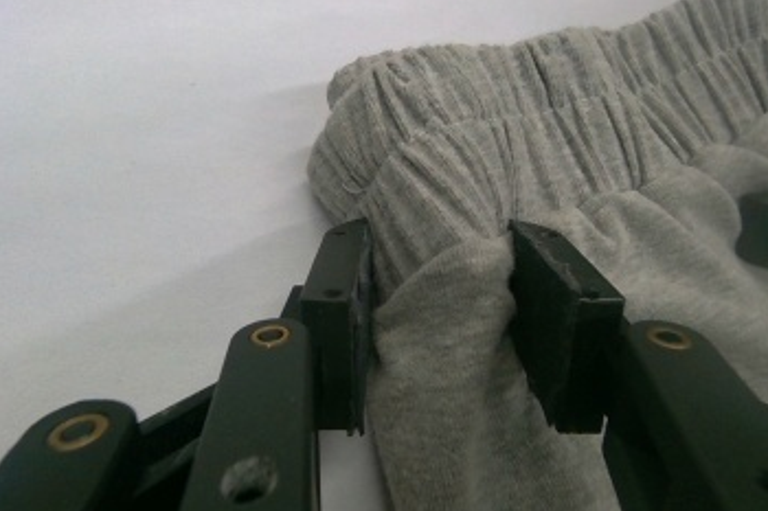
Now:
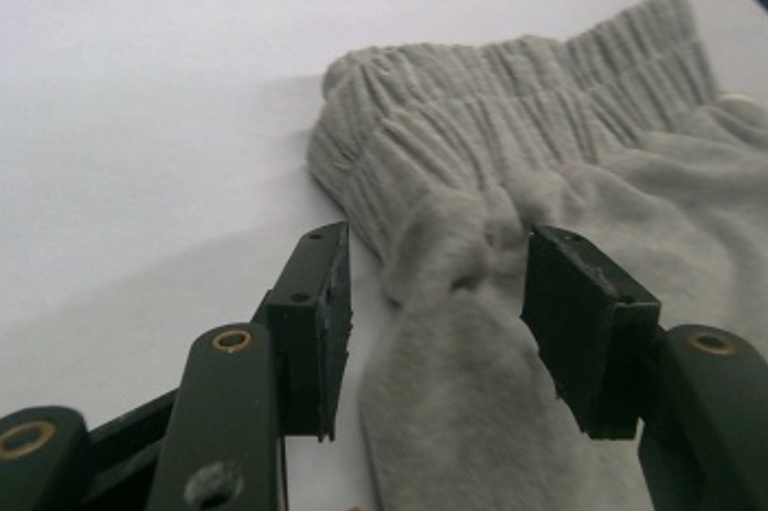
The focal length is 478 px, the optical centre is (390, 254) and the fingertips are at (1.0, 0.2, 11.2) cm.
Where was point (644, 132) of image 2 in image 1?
[702, 144]
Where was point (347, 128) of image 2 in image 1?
[356, 148]
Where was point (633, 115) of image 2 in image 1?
[691, 121]
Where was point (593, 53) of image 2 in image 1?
[646, 48]
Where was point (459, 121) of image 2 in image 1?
[485, 150]
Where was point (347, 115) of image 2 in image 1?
[357, 132]
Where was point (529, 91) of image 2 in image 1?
[567, 99]
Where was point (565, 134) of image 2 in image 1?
[608, 150]
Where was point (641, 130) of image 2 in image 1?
[700, 141]
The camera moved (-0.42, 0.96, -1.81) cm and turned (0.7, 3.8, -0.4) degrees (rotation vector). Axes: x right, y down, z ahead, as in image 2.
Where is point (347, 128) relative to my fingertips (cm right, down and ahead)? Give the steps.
Match in image 1: (356, 148)
Lens distortion: small
Corrected for the turn = (356, 148) rotated by (-0.7, -3.8, 0.4) degrees = (325, 153)
Disparity in y = 153 - 128 = 25 px
Pixels from centre = 153 - 254 = -101 px
Depth = (focal length × move down - pixels from centre × move ahead) / disparity = (478 × 0.96 - (-101) × (-1.81)) / 25 = (458.88 - 182.81) / 25 = 276.07 / 25 = 11.0 cm
Right of the camera = (x - centre x) × depth / focal length = (347 - 390) × 11.0 / 478 = -1.0 cm
Down from the camera = (y - centre y) × depth / focal length = (128 - 254) × 11.0 / 478 = -2.9 cm
From the fingertips = (right, down, depth) - fingertips = (-1.0, -2.9, 11.0) - (1.0, 0.2, 11.2) = (-2.0, -3.1, -0.2) cm
Between the fingers? no
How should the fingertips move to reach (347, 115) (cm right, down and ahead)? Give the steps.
Match in image 1: (357, 132)
Lens distortion: small
Corrected for the turn = (357, 132) rotated by (-0.7, -3.8, 0.4) degrees = (326, 137)
Disparity in y = 137 - 115 = 22 px
Pixels from centre = 137 - 254 = -117 px
Depth = (focal length × move down - pixels from centre × move ahead) / disparity = (478 × 0.96 - (-117) × (-1.81)) / 22 = (458.88 - 211.77) / 22 = 247.11 / 22 = 11.2 cm
Right of the camera = (x - centre x) × depth / focal length = (347 - 390) × 11.2 / 478 = -1.0 cm
Down from the camera = (y - centre y) × depth / focal length = (115 - 254) × 11.2 / 478 = -3.3 cm
From the fingertips = (right, down, depth) - fingertips = (-1.0, -3.3, 11.2) - (1.0, 0.2, 11.2) = (-2.0, -3.5, 0.0) cm
Between the fingers? no
